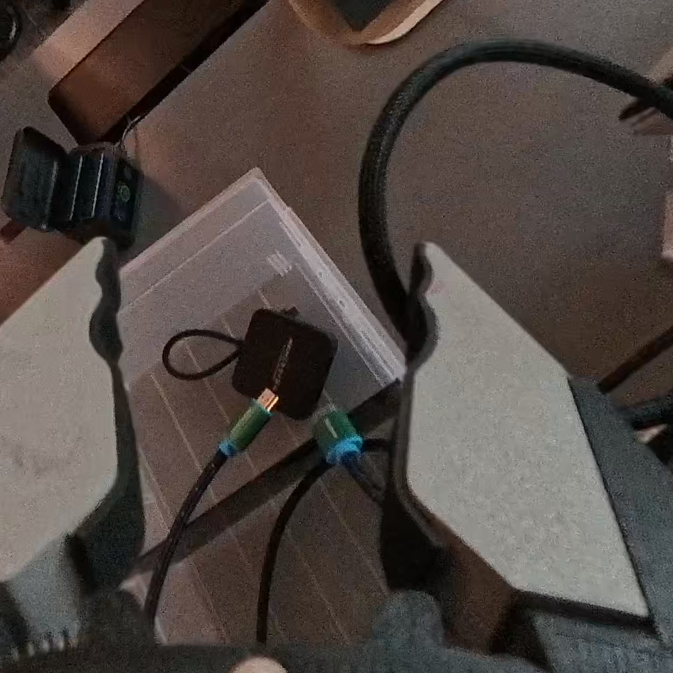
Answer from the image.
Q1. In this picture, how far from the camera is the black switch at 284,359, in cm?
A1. 37.4 cm

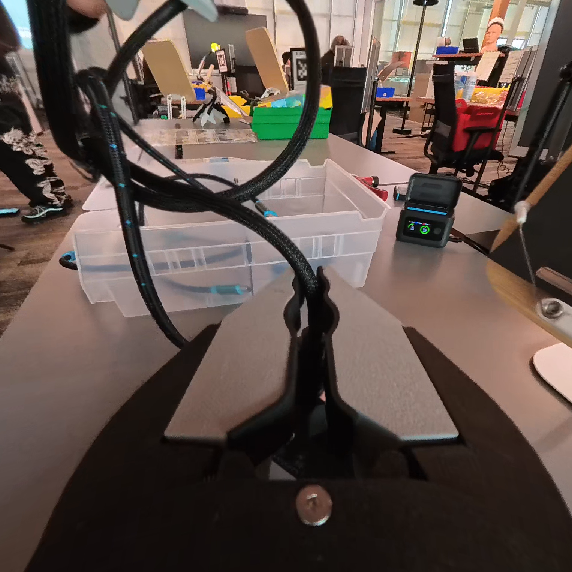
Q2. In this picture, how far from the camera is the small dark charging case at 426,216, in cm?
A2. 41.9 cm

